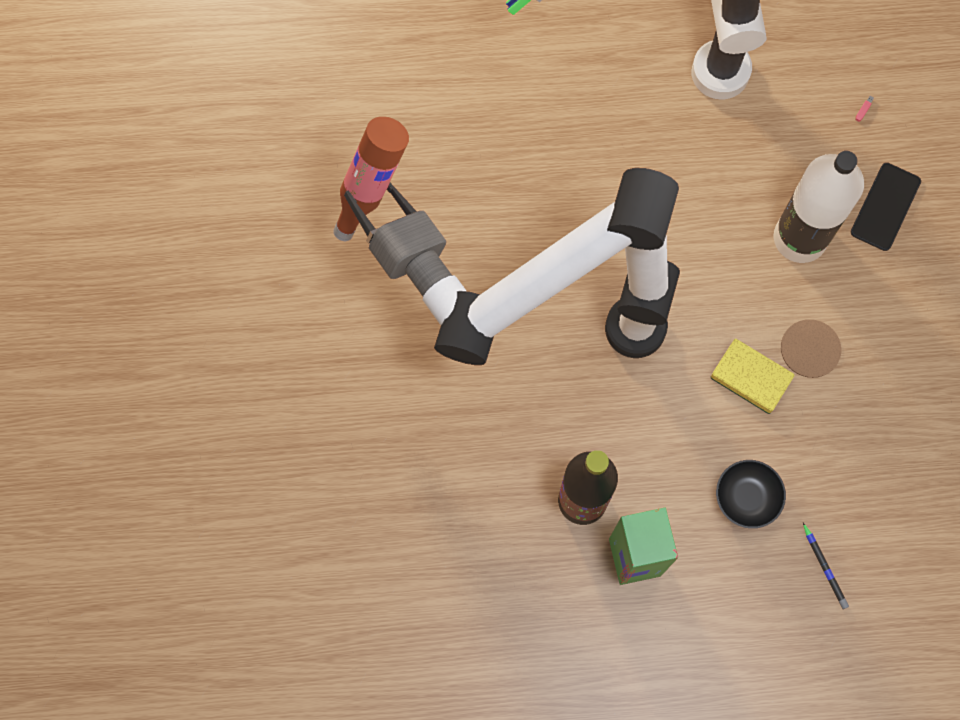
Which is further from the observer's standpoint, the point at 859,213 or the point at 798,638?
the point at 859,213

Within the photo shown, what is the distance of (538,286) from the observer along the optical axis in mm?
1905

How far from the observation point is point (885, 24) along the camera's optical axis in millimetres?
2464

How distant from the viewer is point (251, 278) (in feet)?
7.695

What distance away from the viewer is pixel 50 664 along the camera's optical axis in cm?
218.3

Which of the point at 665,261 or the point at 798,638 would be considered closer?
the point at 665,261

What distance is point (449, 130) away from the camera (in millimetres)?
2414

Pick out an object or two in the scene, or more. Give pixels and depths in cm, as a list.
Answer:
- bottle (371, 171): 199.0 cm
- sponge (752, 376): 227.3 cm

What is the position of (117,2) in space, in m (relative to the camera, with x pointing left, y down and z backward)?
(0.615, -0.606, -2.478)

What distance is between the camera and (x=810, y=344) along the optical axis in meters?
2.310

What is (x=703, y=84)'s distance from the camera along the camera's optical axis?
7.876ft

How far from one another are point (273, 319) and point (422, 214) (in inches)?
16.19

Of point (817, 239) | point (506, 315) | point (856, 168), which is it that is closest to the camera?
point (506, 315)

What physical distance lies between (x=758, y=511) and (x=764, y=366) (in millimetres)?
226

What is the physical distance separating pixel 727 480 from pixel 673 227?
16.67 inches

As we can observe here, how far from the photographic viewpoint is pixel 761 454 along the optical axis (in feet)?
7.436

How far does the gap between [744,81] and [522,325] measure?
550 millimetres

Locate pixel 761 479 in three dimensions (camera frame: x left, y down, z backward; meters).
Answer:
(-0.433, 0.184, -2.249)
